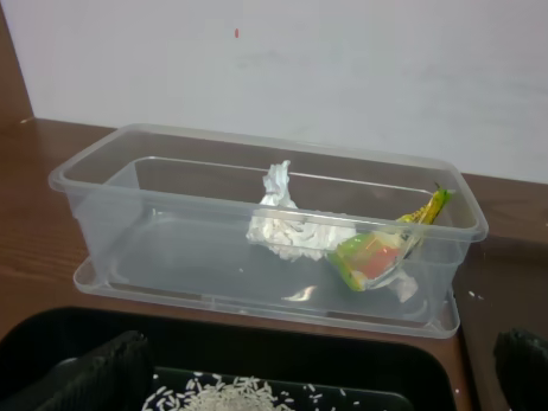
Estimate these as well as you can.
Prompt: Operator here: in the gripper camera, should I jog up or down to aim at the black tray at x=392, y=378?
Response: down

Prompt: How far forward is the white tissue at x=297, y=238, measured from the fingertips along where the gripper points? Use cm.
Response: 17.5

Prompt: does the tool need to go right to center on the white tissue at x=297, y=238
Reply YES or NO.
Response: NO

Prompt: How far to go forward till I'm level with the black tray? Use cm.
Response: 11.6

